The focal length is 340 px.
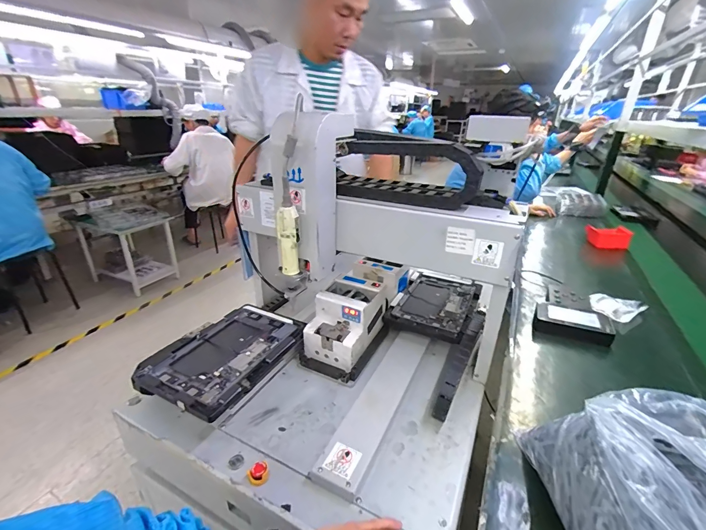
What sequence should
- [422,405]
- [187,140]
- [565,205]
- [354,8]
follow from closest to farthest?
[422,405], [354,8], [565,205], [187,140]

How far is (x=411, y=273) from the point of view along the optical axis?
98.6 centimetres

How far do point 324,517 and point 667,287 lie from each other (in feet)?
4.087

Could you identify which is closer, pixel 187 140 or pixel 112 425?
pixel 112 425

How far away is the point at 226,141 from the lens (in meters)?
2.295

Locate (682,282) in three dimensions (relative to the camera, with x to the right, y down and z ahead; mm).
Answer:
(1060, 55, 1085)

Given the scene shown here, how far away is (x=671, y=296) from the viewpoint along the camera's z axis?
1.040 metres

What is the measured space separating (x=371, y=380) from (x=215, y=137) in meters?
2.100

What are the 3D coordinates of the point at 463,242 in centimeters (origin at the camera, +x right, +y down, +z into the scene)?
(20.4, -4.2, 62.2)

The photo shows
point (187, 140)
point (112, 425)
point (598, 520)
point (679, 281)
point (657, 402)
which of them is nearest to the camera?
point (598, 520)

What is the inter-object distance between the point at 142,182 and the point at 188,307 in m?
1.085

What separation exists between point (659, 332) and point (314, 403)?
90.1cm

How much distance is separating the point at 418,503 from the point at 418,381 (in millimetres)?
245

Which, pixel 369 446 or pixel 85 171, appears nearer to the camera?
pixel 369 446

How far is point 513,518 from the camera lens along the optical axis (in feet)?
1.506

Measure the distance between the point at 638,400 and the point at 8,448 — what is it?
6.049 feet

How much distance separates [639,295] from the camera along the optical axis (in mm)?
1003

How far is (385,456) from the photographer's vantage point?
0.576 metres

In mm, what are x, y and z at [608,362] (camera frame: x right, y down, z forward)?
(576, 219, 759)

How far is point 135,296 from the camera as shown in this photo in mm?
2118

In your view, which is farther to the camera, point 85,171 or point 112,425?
point 85,171

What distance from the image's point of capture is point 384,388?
2.261ft

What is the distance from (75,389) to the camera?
1.393 m
